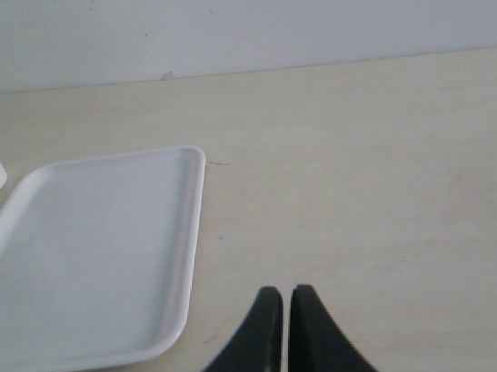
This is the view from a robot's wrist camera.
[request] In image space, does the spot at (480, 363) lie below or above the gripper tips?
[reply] Below.
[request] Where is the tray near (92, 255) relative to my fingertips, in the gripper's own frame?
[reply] Left 166 mm; down 109 mm; forward 246 mm.
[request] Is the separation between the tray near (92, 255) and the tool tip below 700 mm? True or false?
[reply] True.
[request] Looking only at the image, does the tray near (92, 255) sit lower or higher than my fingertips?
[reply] Higher.
